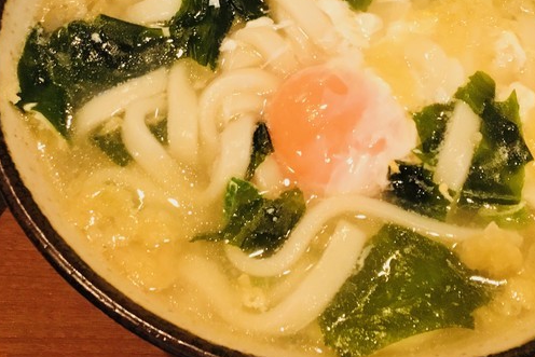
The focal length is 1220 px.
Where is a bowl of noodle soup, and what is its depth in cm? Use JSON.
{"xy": [341, 100], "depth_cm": 35.5}
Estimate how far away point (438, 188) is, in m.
0.343
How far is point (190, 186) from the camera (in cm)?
35.0
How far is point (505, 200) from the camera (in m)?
0.339
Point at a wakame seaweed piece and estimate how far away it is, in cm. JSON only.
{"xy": [399, 294], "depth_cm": 32.2}
